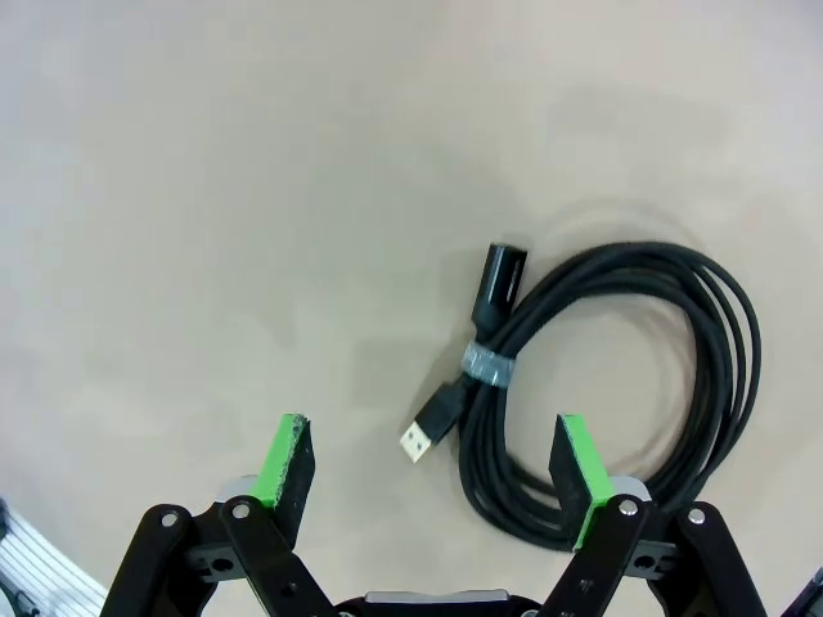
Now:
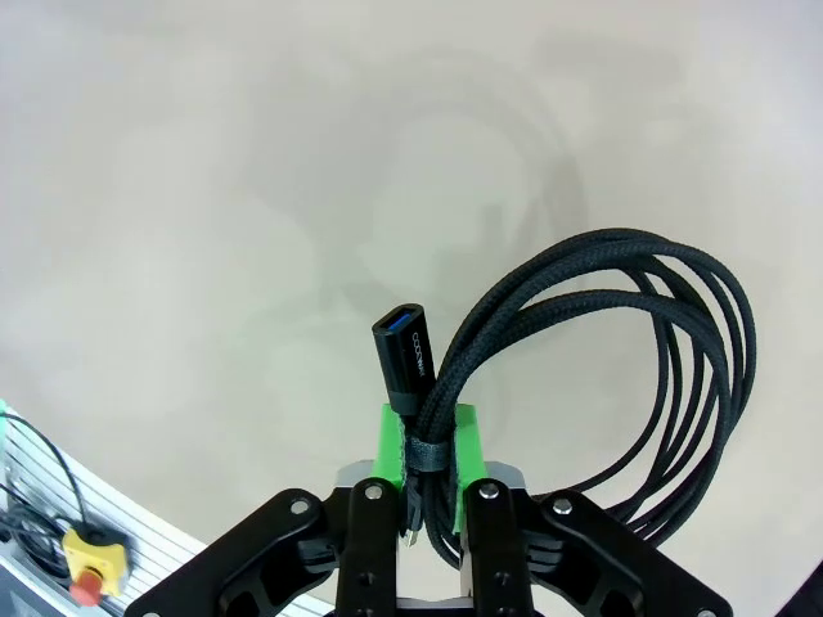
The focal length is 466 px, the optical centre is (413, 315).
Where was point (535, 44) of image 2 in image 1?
out of view
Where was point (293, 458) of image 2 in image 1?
[19, 387]
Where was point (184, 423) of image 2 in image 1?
out of view
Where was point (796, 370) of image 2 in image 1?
[674, 354]
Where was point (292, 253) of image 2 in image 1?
[22, 173]
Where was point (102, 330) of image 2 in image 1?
out of view
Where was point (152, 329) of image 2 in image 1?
out of view
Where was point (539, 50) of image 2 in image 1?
out of view
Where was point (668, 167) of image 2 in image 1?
[402, 39]
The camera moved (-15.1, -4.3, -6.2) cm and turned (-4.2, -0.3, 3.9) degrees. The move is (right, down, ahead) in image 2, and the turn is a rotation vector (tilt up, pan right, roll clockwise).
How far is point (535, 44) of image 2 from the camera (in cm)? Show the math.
Match in image 1: out of view, so can't triangulate
Depth ~ 20.8 cm
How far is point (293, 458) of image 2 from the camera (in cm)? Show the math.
Match in image 1: (19, 387)
Lens distortion: too large to triangulate
Depth ~ 26.2 cm
